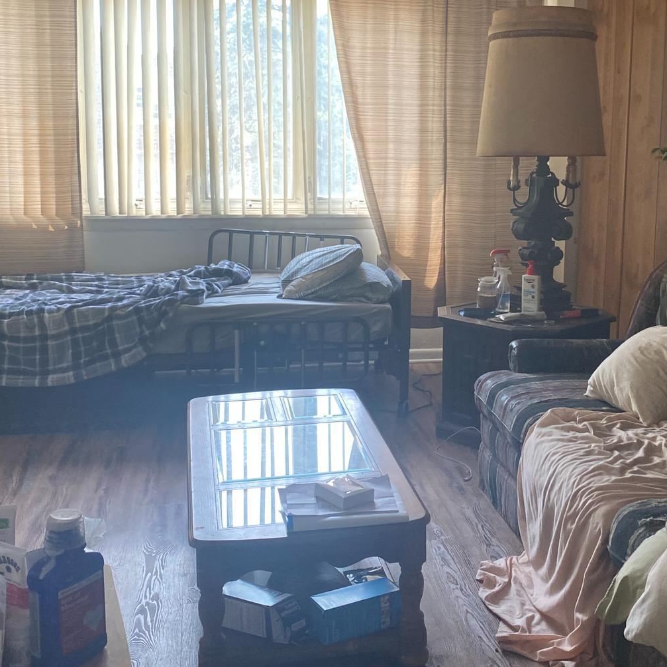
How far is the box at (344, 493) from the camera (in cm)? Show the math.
Edge pixels: (314, 493), (374, 493)
Real size ≈ 15.8 cm
Size in the image = 374 − 314 = 60 px
Focal length ≈ 1020 px
Depth = focal length × real size ÷ size in the image = 1020 × 15.8 ÷ 60 = 268.6 cm
